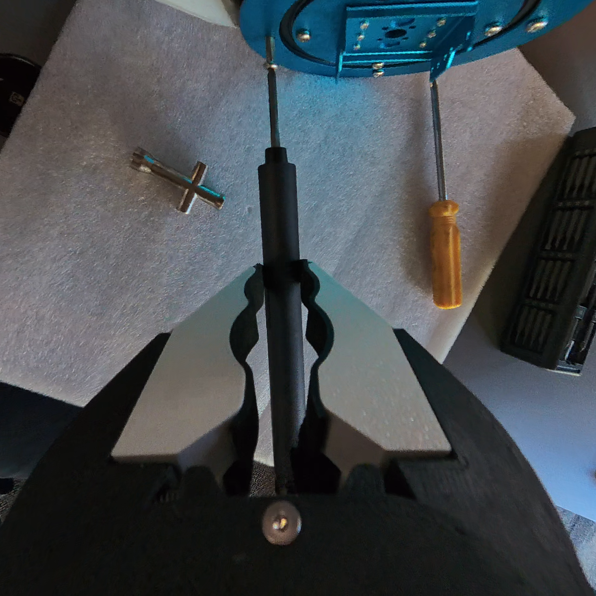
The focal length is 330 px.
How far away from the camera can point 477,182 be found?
0.224m

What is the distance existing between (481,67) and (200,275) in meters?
0.216

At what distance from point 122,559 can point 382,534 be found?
0.038 metres

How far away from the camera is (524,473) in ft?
0.204

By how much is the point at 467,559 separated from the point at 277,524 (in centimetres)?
2.8

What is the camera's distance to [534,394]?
0.957 ft

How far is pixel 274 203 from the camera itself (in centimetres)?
13.5

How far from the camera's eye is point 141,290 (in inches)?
6.65

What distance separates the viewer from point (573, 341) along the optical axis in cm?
23.4

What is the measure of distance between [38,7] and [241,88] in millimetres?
90

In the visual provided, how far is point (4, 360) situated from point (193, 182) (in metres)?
0.127

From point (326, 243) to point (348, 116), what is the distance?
7.2 centimetres

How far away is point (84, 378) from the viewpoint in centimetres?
16.9

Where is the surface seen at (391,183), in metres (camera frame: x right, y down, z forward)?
(0.058, -0.071, 0.204)

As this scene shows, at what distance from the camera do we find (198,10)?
118 mm

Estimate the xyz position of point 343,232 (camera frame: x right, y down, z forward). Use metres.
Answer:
(0.027, -0.040, 0.200)

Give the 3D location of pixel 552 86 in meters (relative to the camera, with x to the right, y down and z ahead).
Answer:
(0.176, -0.147, 0.232)

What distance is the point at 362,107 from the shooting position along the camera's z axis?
0.188 m
